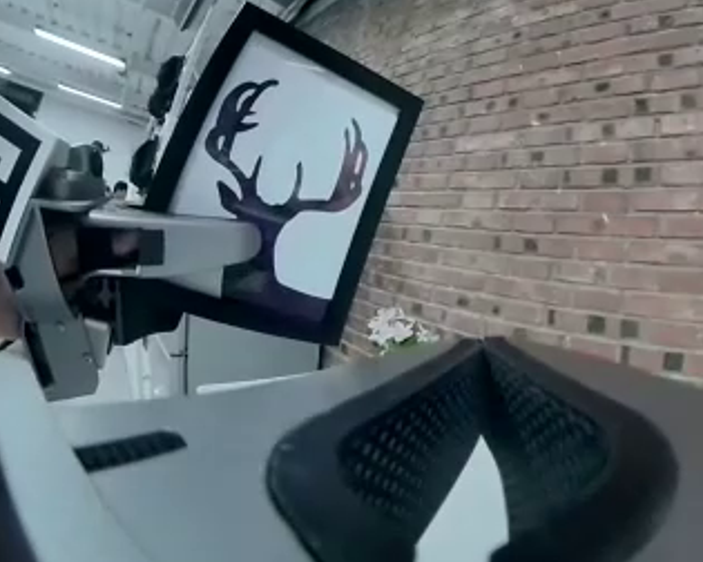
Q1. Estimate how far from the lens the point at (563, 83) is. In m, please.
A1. 0.641

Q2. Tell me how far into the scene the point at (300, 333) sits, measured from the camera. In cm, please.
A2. 25.6

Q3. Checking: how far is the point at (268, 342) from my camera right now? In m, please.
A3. 1.264

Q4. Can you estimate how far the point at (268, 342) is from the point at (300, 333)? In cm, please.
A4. 105.4

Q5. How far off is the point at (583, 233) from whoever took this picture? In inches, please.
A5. 25.4

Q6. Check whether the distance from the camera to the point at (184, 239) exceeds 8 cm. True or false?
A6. true

